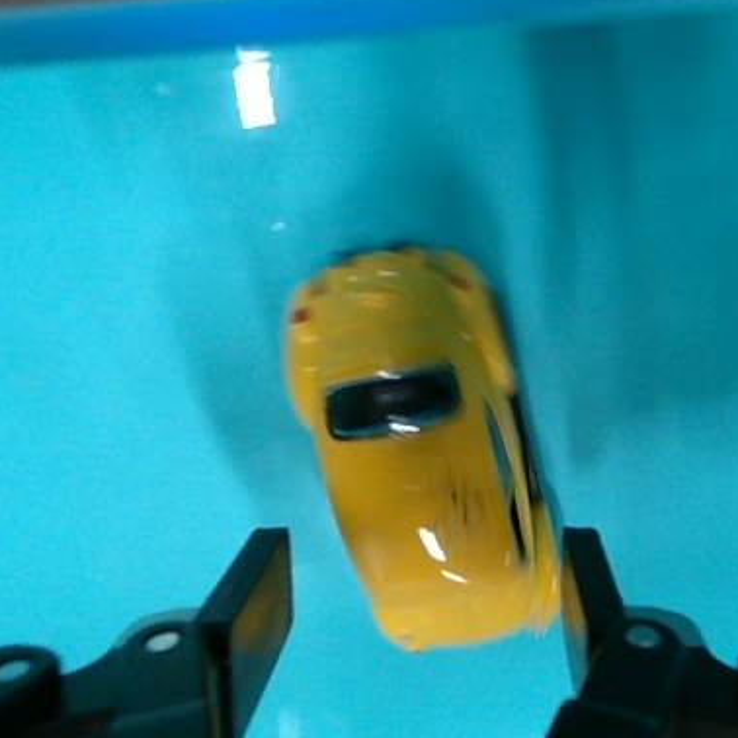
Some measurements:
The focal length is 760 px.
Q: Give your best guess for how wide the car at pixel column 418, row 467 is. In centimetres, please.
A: 4.5 centimetres.
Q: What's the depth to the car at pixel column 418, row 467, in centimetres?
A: 15.2 centimetres.
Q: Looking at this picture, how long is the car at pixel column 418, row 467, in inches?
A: 3.6 inches.
